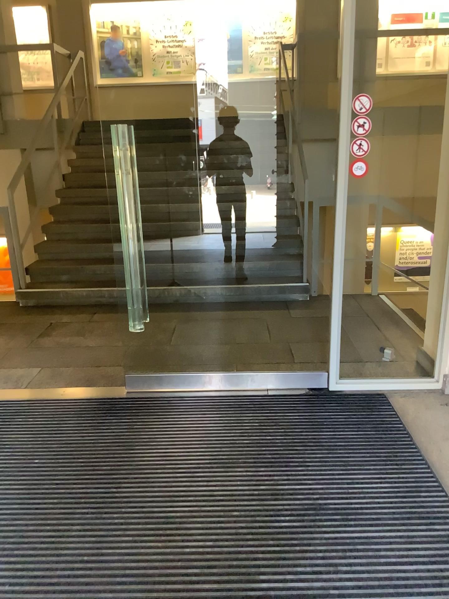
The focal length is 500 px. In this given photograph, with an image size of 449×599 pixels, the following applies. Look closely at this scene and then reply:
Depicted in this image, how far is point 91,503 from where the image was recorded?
6.86 ft

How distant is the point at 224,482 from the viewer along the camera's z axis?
2.19 meters

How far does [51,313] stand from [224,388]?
2.26m

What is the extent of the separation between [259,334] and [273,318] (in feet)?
1.41

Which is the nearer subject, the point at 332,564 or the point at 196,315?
the point at 332,564

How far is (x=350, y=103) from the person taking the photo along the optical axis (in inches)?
101

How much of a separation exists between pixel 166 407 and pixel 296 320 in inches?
66.3

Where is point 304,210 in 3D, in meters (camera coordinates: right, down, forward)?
(0.75, -0.77, 4.63)

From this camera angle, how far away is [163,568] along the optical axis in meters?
1.74

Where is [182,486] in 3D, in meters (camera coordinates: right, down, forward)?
(-0.18, 0.85, 2.17)

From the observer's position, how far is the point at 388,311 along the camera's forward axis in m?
4.36

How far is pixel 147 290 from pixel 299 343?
5.87 ft

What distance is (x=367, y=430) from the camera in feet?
8.34

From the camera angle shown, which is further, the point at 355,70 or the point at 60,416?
the point at 60,416

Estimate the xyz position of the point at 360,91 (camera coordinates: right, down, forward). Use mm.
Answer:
(705, -1040, 2566)

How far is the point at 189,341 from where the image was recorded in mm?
3719

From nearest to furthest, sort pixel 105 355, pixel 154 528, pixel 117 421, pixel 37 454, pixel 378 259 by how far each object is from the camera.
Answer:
pixel 154 528, pixel 37 454, pixel 117 421, pixel 105 355, pixel 378 259

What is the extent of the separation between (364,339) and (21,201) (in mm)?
3323

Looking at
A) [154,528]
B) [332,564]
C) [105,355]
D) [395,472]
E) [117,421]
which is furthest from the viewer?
[105,355]

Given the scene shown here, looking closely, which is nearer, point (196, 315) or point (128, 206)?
point (128, 206)

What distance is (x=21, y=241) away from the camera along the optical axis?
470cm

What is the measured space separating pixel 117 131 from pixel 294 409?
5.88 feet

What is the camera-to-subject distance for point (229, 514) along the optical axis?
6.54 feet
